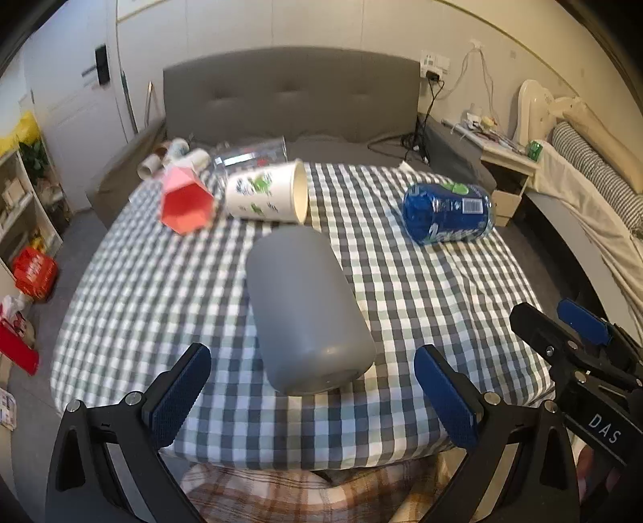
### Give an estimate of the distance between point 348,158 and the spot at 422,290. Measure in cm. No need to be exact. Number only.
78

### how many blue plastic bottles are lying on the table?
There is one blue bottle on the table.

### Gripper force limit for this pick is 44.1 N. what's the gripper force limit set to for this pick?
44.1 N

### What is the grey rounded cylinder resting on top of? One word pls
Tablecloth

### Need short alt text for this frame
Black robot grippers with blue pads reach toward a checkered table holding assorted objects, with a grey sofa behind it.

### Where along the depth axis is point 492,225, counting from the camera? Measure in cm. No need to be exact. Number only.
24

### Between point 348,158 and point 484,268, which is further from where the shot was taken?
point 348,158

